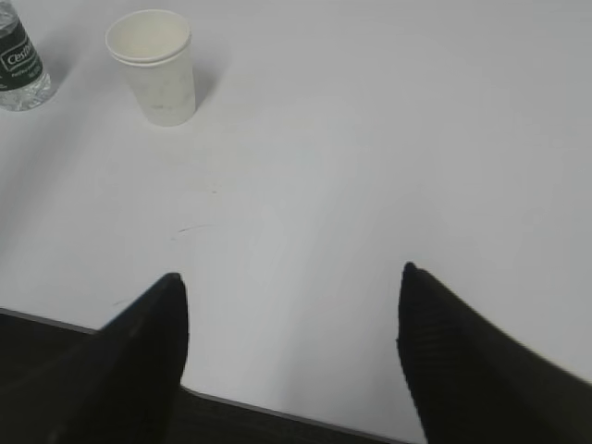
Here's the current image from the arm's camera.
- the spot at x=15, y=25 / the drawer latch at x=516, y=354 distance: No drawer latch in this image.
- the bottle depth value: 44.5 centimetres.
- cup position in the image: x=155, y=67
